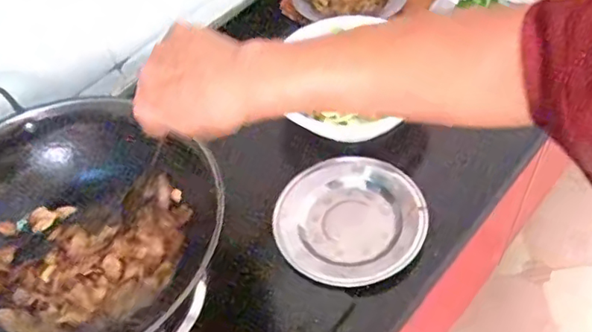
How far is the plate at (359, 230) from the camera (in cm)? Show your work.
Opposite edges: (271, 222), (428, 222)
True size ~ 21.9 cm
Size in pixels = 428 - 271 = 157 px
Focal length ~ 560 px
Depth = focal length * true size / size in pixels = 560 * 21.9 / 157 = 78.1 cm
